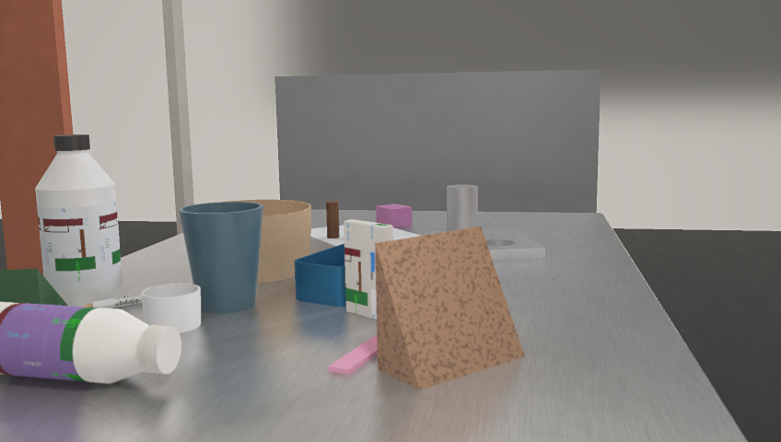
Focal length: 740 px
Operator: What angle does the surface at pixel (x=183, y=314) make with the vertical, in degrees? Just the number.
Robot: 3
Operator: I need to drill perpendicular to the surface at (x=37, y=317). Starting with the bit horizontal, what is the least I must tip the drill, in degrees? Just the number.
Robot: 60
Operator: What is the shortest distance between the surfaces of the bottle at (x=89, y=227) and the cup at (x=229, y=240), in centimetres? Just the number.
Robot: 7.6
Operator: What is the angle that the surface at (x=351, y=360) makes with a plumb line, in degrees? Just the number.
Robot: 89
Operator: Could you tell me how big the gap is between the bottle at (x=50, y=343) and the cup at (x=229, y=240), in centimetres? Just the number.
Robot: 12.5
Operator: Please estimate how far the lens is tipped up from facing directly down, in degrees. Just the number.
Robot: 80
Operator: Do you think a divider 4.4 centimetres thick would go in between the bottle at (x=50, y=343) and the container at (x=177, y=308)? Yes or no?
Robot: Yes
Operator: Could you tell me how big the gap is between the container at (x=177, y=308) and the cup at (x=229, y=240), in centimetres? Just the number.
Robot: 1.4
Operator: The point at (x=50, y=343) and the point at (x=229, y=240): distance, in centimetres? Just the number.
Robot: 18.2
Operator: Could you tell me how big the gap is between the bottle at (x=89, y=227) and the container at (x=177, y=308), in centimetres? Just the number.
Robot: 8.8
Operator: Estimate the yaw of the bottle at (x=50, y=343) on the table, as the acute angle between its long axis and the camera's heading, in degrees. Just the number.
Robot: 76
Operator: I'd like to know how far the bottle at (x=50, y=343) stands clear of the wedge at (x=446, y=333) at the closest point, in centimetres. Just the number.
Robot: 12.8
